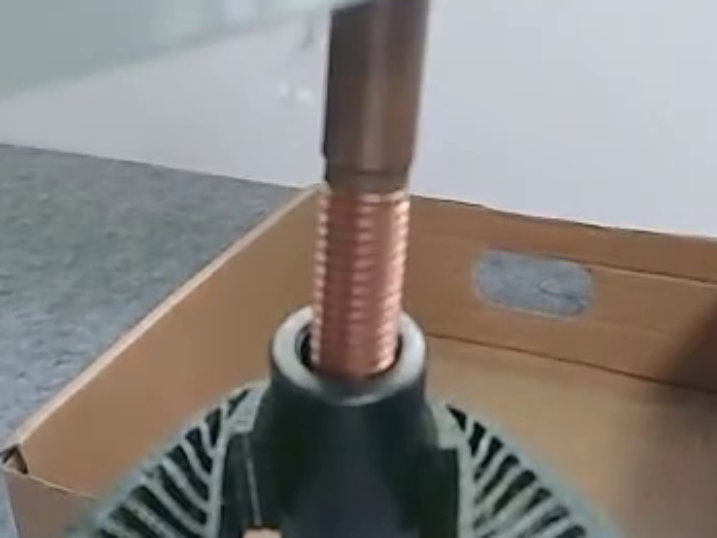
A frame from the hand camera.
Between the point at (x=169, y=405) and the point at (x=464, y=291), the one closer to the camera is the point at (x=169, y=405).
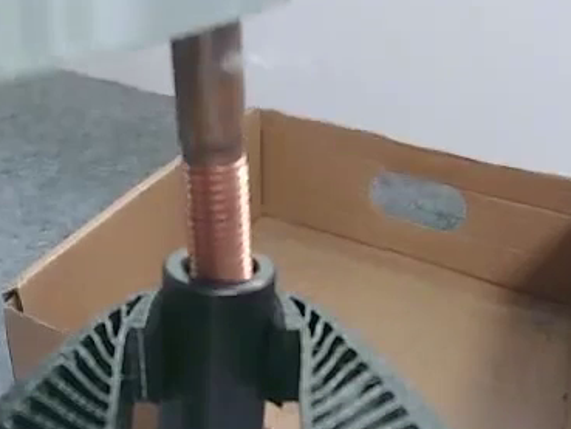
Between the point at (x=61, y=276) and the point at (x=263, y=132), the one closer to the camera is the point at (x=61, y=276).
